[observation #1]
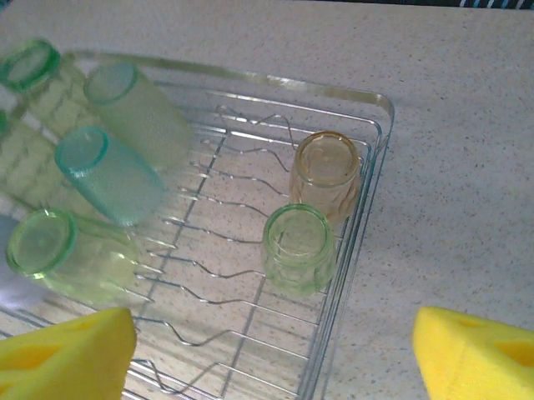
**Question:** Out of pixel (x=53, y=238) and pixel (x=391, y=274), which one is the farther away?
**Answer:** pixel (x=391, y=274)

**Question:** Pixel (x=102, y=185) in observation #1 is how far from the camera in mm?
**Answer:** 312 millimeters

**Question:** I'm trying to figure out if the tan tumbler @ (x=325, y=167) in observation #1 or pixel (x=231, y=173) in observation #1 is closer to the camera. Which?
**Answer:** the tan tumbler @ (x=325, y=167) in observation #1

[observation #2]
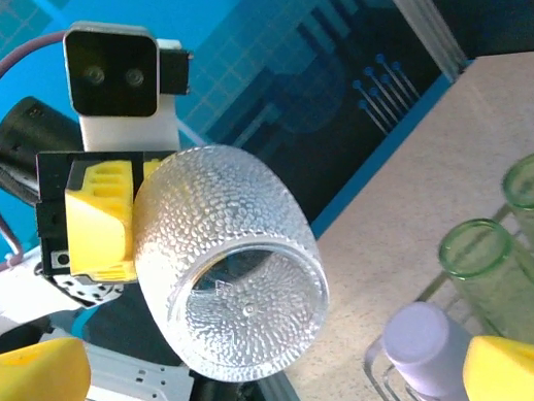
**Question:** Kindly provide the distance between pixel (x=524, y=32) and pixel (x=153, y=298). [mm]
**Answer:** 816 millimeters

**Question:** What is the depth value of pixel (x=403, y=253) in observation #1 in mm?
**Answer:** 342 millimeters

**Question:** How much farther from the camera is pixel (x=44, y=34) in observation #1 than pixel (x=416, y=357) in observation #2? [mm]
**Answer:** 296 millimeters

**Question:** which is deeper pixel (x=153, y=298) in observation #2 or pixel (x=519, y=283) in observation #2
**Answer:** pixel (x=519, y=283) in observation #2

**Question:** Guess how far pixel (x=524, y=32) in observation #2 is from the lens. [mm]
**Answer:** 697 millimeters

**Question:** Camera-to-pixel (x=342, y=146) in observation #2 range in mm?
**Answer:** 864 millimeters

